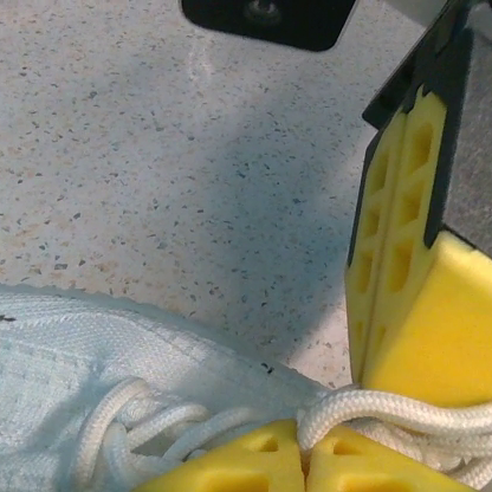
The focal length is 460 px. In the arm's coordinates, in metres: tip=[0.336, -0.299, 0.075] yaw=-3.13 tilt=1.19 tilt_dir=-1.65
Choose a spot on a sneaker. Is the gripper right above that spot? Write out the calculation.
Sneaker: at (60, 399)
Spot straight below the gripper: (305, 452)
Gap right in the picture ~ -0.060 m
Gap up in the picture ~ 0.021 m
Picture right, in the arm's axes = (cos(yaw), sin(yaw)) = (cos(-3.13), sin(-3.13)) = (-1.000, -0.012)
Picture up, in the arm's axes = (-sin(yaw), cos(yaw)) = (0.012, -1.000)
Move = gap right * picture right + gap up * picture up = -0.060 * (-1.000, -0.012) + 0.021 * (0.012, -1.000) = (0.060, -0.020) m
Goal = tip + move = (0.336, -0.299) + (0.060, -0.020) = (0.396, -0.319) m
Length of the move = sqrt(0.060**2 + (-0.020)**2) = 0.063 m
Lined up (within 0.02 m)? 0.063 >= 0.02, so no
